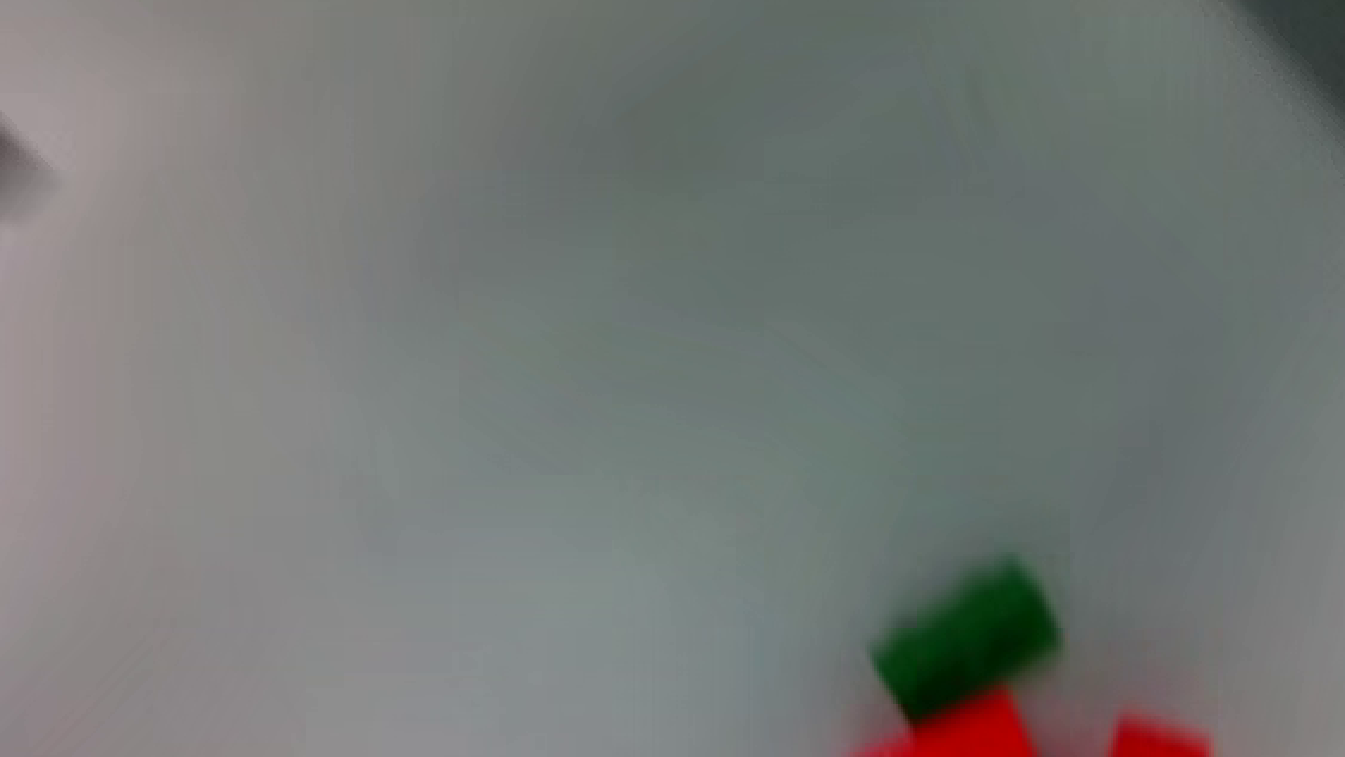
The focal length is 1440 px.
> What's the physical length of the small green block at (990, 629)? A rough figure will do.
Somewhere around 3 cm.
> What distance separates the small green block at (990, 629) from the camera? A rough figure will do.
About 27 cm from the camera.
